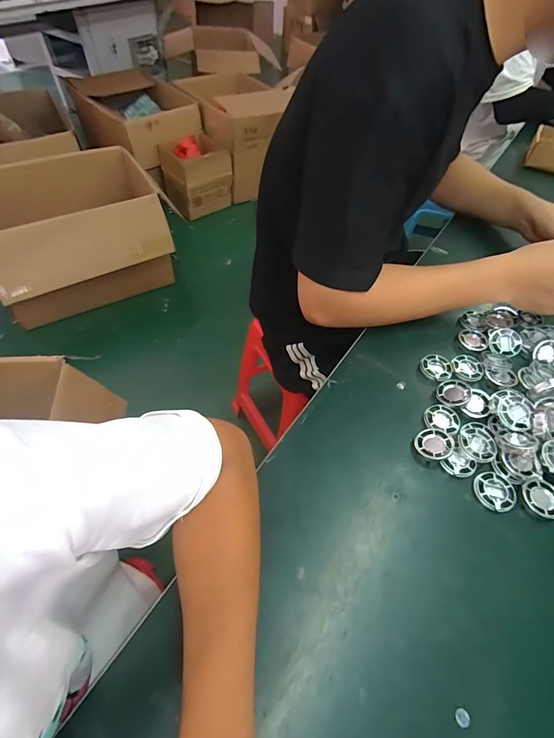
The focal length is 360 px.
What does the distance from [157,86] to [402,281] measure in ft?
7.032

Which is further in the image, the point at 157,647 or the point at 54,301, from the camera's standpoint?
the point at 54,301

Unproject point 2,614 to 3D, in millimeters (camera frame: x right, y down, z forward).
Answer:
(-135, 120, 178)

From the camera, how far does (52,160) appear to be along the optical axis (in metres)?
1.426

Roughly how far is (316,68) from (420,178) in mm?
184

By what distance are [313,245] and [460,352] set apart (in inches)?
9.65

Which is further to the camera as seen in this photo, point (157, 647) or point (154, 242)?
point (154, 242)

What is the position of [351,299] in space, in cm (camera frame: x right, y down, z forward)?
(9.5, -8.9, 46.4)

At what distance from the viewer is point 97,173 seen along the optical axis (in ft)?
4.732

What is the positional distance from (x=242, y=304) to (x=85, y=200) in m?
0.722

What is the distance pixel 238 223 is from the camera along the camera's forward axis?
2011 mm

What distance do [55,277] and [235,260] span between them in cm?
78.1

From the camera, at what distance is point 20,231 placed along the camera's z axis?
117.9cm

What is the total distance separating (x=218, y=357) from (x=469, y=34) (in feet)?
4.008

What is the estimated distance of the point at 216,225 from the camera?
1.992m

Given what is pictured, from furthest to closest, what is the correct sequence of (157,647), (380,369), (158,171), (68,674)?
(158,171), (380,369), (157,647), (68,674)

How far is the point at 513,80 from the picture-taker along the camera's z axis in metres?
1.005

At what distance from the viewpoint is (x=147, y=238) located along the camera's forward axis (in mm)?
1337

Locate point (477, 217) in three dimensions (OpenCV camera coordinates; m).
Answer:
(0.383, -0.289, 0.694)

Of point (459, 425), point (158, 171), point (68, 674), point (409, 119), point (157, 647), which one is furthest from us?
point (158, 171)

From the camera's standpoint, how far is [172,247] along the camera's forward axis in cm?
137.7

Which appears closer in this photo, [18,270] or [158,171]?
[18,270]

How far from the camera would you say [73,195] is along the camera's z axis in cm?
141.4
